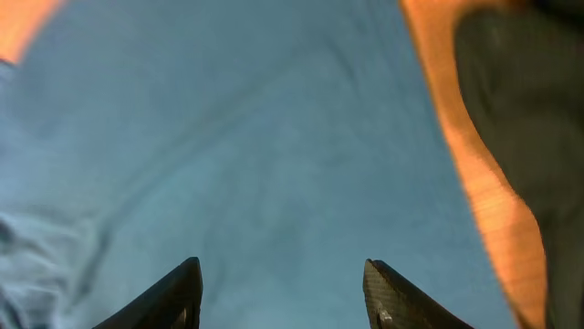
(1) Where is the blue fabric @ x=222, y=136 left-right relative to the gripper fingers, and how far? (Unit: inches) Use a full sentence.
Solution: The side offset from the fingertips to the blue fabric @ x=222, y=136 works out to 2.6 in to the left.
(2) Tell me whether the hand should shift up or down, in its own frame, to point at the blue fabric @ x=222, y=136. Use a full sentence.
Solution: In the tool frame, the vertical direction toward the blue fabric @ x=222, y=136 is down.
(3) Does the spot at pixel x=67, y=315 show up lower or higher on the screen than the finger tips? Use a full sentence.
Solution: In the image, the spot at pixel x=67, y=315 appears lower than the finger tips.
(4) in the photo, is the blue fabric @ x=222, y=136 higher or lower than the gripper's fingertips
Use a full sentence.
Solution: The blue fabric @ x=222, y=136 is higher in the photo.
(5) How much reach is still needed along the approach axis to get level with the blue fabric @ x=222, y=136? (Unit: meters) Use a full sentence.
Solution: The fingertips would draw level with the blue fabric @ x=222, y=136 after a forward move of 0.195 m.
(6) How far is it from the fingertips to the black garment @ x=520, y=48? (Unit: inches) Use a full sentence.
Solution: From the fingertips, the distance to the black garment @ x=520, y=48 comes to 7.5 in.
